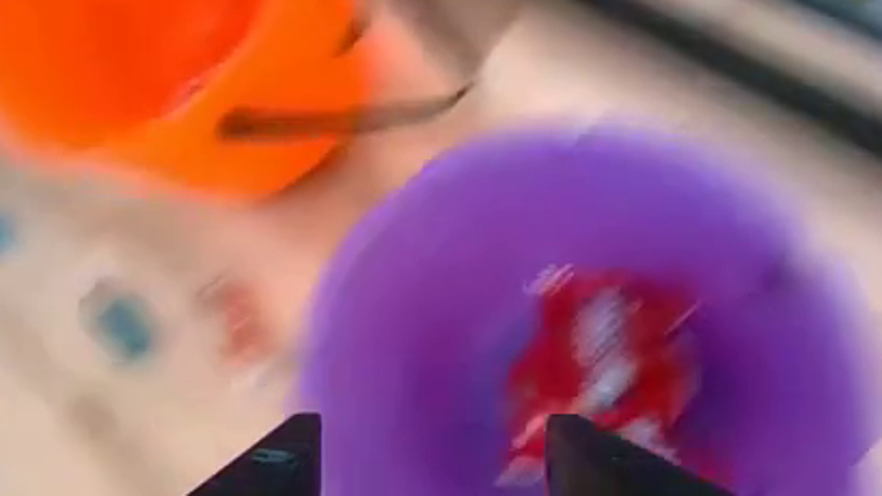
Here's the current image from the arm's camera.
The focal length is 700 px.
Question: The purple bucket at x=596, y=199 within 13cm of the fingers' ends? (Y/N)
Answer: N

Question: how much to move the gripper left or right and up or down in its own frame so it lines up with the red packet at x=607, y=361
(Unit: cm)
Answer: right 8.2cm and down 5.9cm

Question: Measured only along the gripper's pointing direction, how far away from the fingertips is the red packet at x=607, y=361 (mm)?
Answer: ~175mm

